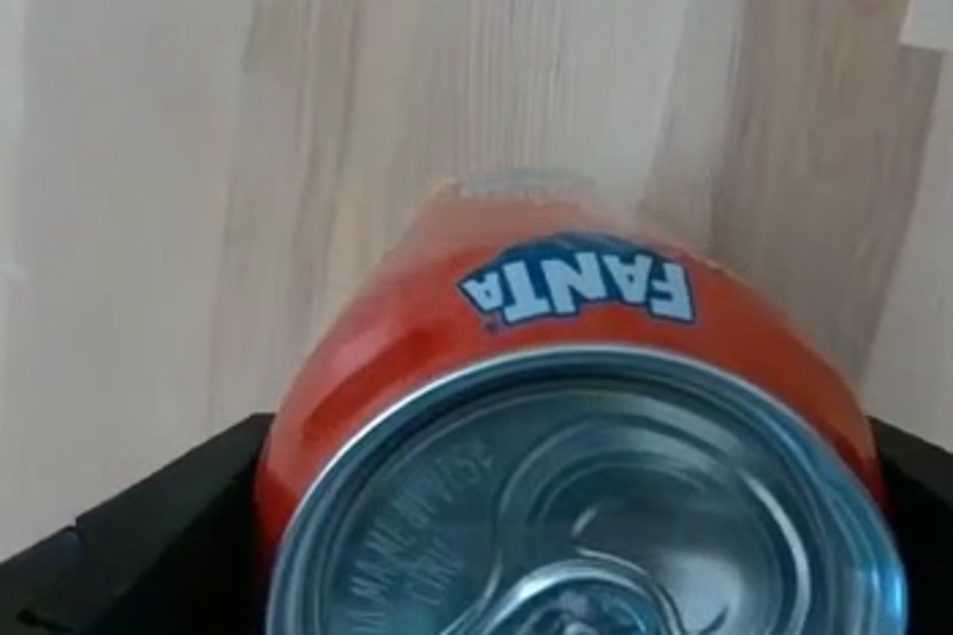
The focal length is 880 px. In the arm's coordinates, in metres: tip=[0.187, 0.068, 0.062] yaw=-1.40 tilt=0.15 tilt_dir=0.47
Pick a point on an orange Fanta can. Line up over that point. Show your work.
Orange Fanta can: at (549, 310)
Spot straight below the gripper: (553, 456)
Error right in the picture ≈ -0.002 m
Error up in the picture ≈ 0.026 m
Picture right, in the arm's axes = (cos(yaw), sin(yaw)) = (cos(-1.40), sin(-1.40)) = (0.170, -0.985)
Picture up, in the arm's axes = (-sin(yaw), cos(yaw)) = (0.985, 0.170)
Move = error right × picture right + error up × picture up = -0.002 × (0.170, -0.985) + 0.026 × (0.985, 0.170) = (0.025, 0.006) m
Goal = tip + move = (0.187, 0.068) + (0.025, 0.006) = (0.212, 0.074) m
Length of the move = √(0.025² + 0.006²) = 0.026 m
Already lined up (within 0.02 m)? 0.026 ≥ 0.02, so no
